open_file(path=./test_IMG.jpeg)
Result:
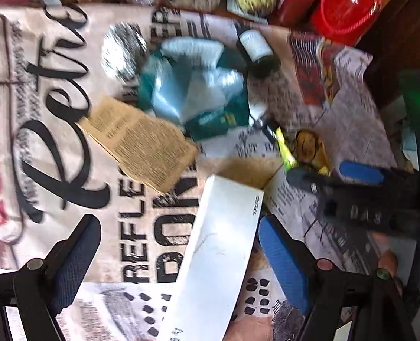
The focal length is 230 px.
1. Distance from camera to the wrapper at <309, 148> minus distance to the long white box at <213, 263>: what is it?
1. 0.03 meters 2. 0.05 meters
2.
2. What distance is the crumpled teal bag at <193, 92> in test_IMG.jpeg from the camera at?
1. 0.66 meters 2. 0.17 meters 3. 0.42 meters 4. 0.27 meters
2.
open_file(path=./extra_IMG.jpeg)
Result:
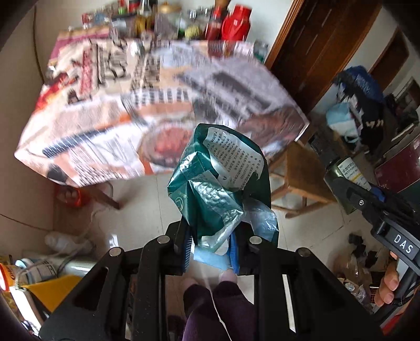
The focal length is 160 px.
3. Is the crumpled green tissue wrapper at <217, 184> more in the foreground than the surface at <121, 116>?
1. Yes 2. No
1.
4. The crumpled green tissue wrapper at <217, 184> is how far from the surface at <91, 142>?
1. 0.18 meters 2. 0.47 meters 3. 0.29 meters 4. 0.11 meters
3.
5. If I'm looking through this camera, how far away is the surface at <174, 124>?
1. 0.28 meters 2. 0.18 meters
1.
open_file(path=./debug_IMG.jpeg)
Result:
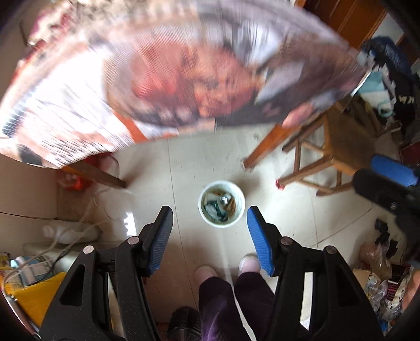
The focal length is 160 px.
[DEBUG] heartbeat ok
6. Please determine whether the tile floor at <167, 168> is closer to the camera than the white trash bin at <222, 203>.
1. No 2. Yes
1.
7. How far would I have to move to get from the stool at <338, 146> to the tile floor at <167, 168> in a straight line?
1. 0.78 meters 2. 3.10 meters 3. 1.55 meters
1.
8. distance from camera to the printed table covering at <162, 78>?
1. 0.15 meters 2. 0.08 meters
1.
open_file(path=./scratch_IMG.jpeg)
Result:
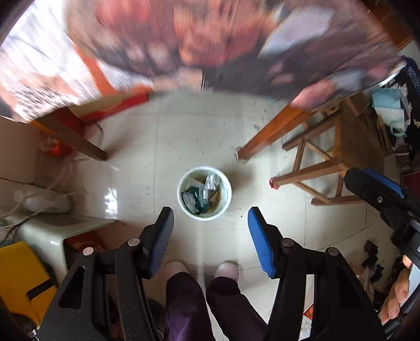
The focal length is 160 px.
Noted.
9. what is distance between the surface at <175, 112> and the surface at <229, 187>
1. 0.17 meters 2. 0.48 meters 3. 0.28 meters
2.
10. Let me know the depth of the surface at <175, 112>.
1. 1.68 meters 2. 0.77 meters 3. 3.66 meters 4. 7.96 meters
2.
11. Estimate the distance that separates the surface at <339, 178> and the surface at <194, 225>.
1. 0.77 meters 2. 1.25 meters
1.
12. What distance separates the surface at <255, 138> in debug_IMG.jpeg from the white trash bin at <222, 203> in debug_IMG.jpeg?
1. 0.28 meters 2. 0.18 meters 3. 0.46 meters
3.
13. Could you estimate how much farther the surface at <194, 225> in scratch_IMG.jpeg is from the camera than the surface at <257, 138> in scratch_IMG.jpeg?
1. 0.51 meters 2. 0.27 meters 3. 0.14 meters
3.
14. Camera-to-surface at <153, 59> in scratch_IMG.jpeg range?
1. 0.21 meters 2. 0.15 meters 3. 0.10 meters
2.
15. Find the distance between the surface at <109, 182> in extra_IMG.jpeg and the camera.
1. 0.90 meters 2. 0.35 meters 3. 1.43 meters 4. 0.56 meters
1.
